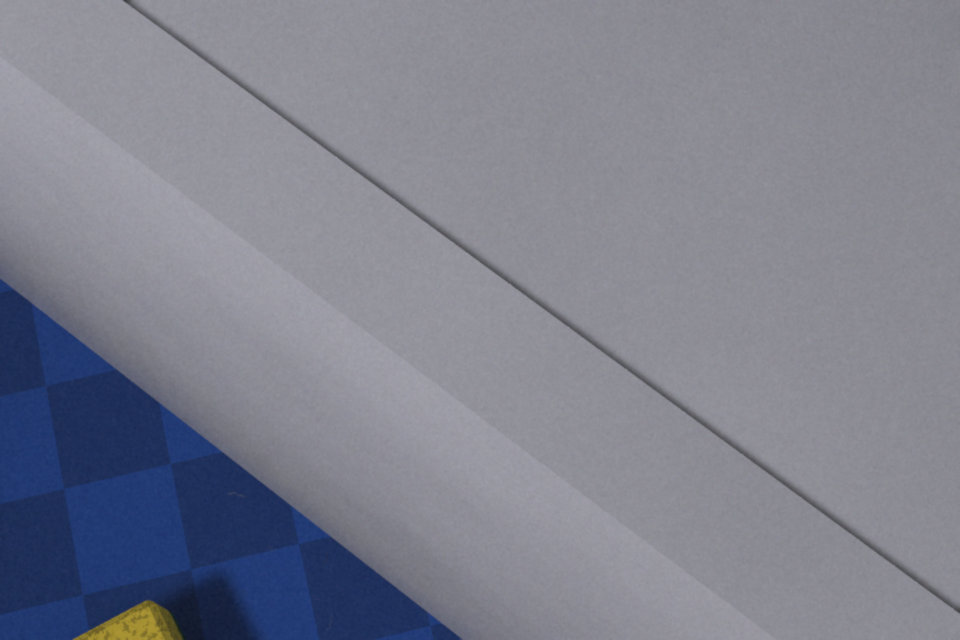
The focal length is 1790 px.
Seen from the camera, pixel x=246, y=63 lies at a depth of 8 inches.
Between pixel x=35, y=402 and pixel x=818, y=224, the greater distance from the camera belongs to pixel x=35, y=402.
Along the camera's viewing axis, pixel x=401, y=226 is 8 inches out.
